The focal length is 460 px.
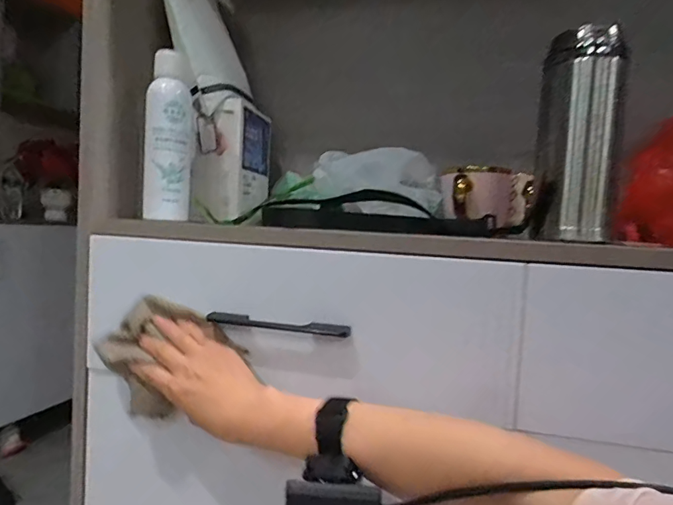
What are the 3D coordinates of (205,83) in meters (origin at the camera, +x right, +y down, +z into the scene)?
(-0.174, -0.223, 0.606)

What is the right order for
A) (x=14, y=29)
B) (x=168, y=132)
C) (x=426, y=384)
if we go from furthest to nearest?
1. (x=14, y=29)
2. (x=168, y=132)
3. (x=426, y=384)

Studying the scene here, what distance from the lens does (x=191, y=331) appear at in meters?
0.473

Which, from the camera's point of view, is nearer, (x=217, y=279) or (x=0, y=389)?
(x=217, y=279)

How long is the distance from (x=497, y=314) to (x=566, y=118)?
0.212 metres

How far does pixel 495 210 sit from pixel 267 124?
1.169 ft

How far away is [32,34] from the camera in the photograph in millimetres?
1650

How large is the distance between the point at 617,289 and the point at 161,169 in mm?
481

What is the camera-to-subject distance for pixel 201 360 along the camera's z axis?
43.8cm

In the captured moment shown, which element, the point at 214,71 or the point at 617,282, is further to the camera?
the point at 214,71

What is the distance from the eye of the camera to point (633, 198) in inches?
23.08

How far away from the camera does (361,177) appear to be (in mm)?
585

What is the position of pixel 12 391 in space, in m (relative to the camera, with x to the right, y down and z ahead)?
(-1.176, 0.505, 1.663)

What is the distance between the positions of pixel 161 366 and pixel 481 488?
1.012ft

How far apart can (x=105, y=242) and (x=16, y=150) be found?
1583 mm

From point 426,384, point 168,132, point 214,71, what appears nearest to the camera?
point 426,384

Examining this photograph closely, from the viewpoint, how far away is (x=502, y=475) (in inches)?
11.62

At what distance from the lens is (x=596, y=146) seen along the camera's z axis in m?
0.454

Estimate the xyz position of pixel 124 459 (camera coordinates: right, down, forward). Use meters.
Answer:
(-0.236, 0.231, 0.511)

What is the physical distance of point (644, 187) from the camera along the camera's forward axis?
0.562 metres

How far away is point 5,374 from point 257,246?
168.9cm

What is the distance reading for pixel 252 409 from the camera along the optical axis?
396 millimetres
